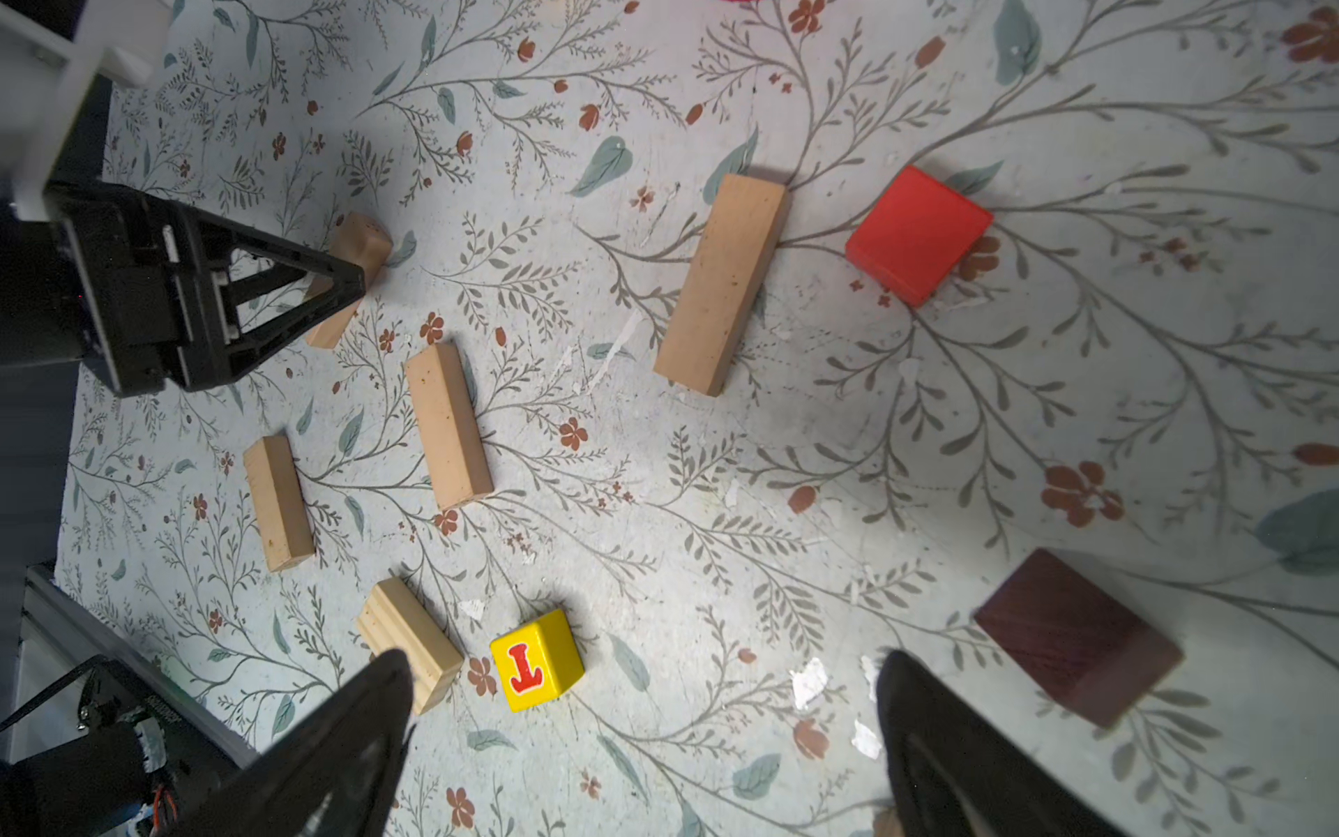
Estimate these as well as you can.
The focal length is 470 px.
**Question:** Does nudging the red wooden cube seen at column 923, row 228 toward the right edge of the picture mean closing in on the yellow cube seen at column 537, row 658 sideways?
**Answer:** no

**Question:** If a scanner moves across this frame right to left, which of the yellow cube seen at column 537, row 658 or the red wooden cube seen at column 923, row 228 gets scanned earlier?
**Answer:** the red wooden cube

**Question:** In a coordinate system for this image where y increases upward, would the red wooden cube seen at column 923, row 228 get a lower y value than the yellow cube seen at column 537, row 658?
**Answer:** no

